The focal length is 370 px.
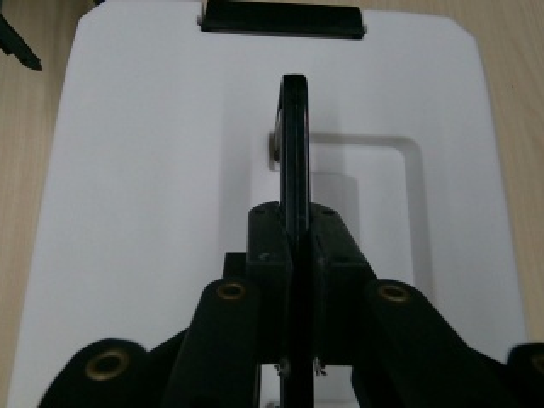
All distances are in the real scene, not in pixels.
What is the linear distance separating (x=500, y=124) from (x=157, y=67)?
323 millimetres

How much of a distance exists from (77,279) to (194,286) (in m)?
0.035

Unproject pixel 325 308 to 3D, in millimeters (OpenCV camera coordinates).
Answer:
(11, 21, 76)

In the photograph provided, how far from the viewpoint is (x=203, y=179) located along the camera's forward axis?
128 mm

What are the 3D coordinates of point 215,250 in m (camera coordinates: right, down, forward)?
(-0.019, 0.015, 0.120)

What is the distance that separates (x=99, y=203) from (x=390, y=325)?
9.9 cm

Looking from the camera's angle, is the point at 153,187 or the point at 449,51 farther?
the point at 449,51

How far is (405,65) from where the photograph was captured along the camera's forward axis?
0.492 feet

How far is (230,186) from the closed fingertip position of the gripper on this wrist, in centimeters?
2.8

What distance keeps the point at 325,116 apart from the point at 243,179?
0.040m

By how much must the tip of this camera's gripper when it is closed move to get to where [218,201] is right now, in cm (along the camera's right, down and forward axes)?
(-2.1, -0.7, 1.4)

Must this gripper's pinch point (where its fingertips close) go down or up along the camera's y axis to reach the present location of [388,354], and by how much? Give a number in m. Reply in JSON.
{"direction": "down", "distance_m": 0.017}

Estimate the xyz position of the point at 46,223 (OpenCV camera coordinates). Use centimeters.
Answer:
(-7.2, 0.6, 11.5)

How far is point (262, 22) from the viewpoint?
149 millimetres

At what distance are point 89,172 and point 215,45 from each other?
0.234 feet

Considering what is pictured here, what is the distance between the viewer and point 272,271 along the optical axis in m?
0.075

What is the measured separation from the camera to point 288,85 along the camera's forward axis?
96mm

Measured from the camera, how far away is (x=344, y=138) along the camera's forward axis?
0.464ft

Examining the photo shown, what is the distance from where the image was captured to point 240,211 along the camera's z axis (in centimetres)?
12.8

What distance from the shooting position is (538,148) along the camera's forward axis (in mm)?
343

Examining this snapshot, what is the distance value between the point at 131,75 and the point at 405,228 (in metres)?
0.118

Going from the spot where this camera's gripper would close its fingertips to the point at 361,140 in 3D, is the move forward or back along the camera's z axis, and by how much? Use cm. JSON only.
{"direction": "forward", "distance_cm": 2.9}

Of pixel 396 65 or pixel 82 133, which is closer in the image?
pixel 82 133

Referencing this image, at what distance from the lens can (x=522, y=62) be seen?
1.182 ft
